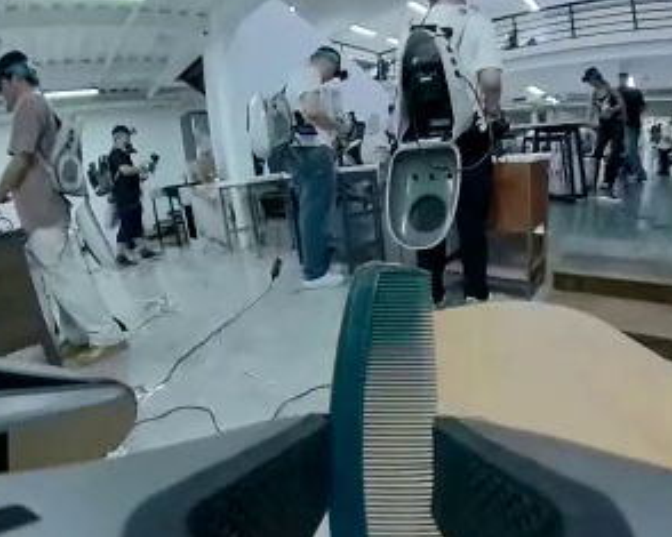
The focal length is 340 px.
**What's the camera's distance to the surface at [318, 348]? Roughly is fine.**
1.58 m.

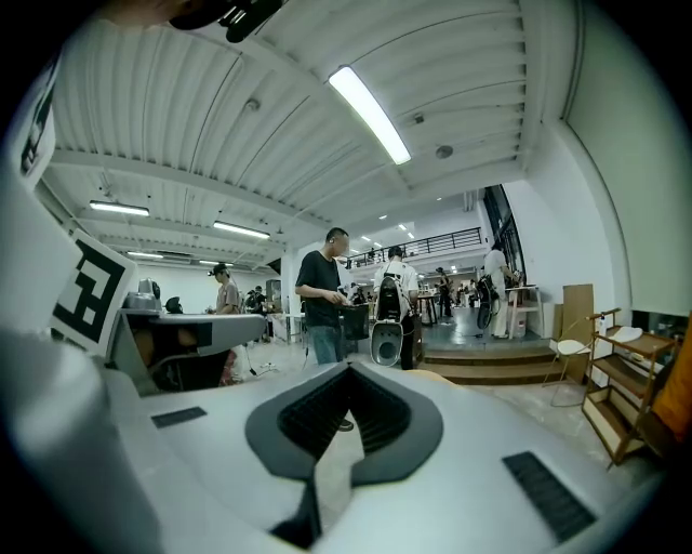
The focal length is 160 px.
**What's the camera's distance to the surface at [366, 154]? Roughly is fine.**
1.76 m.

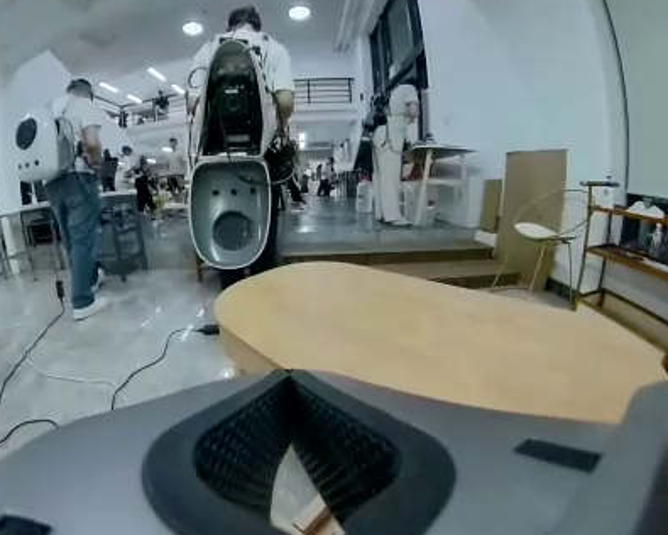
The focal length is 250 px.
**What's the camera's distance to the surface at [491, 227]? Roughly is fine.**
2.20 m.

